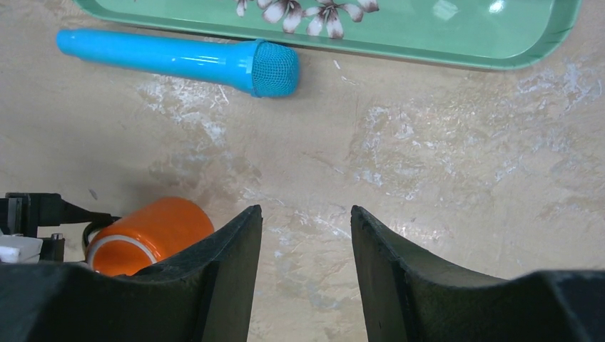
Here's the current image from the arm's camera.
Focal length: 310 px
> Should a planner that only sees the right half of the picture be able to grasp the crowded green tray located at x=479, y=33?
yes
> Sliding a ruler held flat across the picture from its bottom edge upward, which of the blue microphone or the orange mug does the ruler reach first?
the orange mug
